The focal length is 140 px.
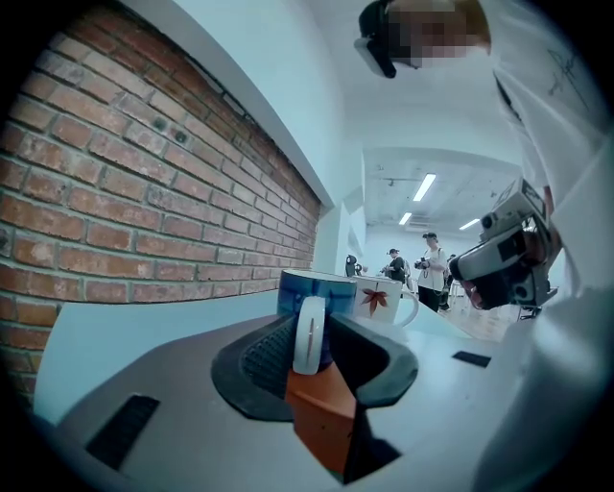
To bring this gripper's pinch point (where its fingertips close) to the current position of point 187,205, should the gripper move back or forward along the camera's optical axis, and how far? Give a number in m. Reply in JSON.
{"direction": "forward", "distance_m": 0.207}

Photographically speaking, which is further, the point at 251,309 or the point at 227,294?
the point at 227,294

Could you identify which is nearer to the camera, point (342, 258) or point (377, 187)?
point (342, 258)

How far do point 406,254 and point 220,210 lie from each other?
5.233m

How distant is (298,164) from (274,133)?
0.222 m

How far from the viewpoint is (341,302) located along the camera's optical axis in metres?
0.110

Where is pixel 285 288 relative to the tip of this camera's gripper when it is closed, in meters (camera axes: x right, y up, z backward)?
(-0.029, 0.015, -0.012)

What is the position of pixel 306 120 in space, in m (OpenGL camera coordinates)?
(-0.017, 0.623, -0.596)

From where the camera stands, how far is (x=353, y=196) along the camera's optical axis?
1.221 metres

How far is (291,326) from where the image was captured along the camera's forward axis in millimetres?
89

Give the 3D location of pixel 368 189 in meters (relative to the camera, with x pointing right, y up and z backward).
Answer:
(1.576, 1.466, -3.582)

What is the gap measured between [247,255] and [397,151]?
5.440ft

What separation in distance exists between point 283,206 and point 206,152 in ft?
1.463

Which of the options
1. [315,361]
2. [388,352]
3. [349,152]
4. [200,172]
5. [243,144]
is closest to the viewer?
[388,352]

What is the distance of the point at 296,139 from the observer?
1.774ft

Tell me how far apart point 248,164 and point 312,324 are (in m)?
0.595

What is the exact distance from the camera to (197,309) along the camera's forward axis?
1.005 feet

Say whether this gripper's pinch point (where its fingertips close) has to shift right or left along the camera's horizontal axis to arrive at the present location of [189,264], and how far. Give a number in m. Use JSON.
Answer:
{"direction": "left", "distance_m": 0.344}

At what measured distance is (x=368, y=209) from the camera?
467.9 cm

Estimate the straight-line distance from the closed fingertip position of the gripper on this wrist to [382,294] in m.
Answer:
0.104

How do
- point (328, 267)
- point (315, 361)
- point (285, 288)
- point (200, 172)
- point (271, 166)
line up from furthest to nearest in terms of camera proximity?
point (328, 267)
point (271, 166)
point (200, 172)
point (285, 288)
point (315, 361)

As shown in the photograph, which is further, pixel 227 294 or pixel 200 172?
pixel 227 294

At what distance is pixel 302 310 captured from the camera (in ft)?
0.312

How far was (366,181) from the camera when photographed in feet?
10.621

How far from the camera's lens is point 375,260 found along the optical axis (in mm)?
4692

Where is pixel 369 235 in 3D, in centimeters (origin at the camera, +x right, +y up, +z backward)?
(211.4, 30.7, -488.7)

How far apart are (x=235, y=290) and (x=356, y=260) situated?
2476 millimetres
